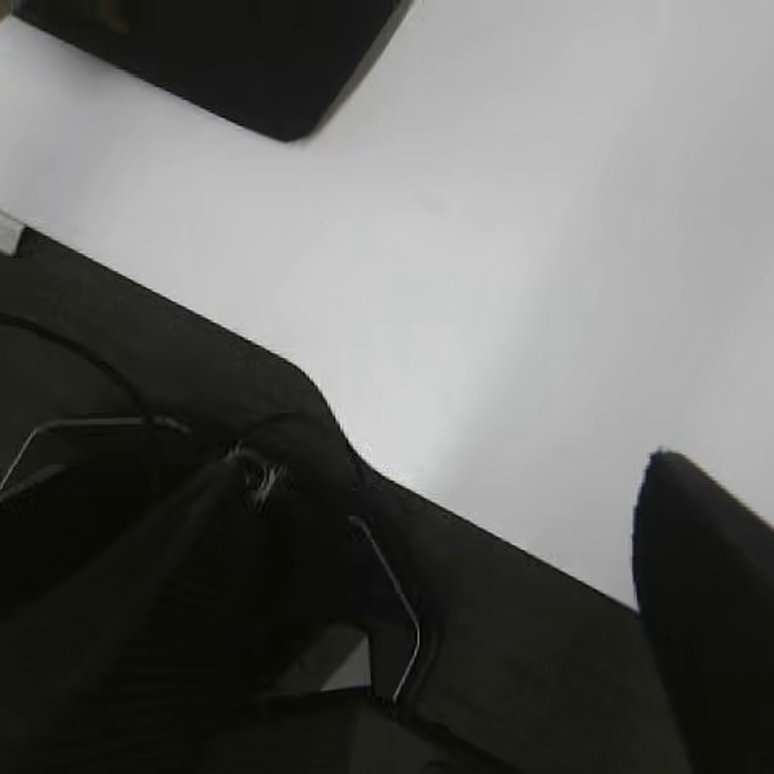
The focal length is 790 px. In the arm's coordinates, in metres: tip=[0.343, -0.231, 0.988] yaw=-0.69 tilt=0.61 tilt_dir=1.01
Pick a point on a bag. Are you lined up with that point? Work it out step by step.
Bag: pixel (242, 66)
Spot straight below the gripper: (483, 506)
Offset right in the picture ≈ -0.093 m
Offset up in the picture ≈ 0.176 m
Picture right, in the arm's axes = (cos(yaw), sin(yaw)) = (cos(-0.69), sin(-0.69)) = (0.771, -0.637)
Picture up, in the arm's axes = (-sin(yaw), cos(yaw)) = (0.637, 0.771)
Move = offset right × picture right + offset up × picture up = -0.093 × (0.771, -0.637) + 0.176 × (0.637, 0.771) = (0.040, 0.195) m
Target = tip + move = (0.343, -0.231) + (0.040, 0.195) = (0.383, -0.036) m
Length of the move = √(0.040² + 0.195²) = 0.199 m
Lined up (within 0.02 m)? 0.199 ≥ 0.02, so no
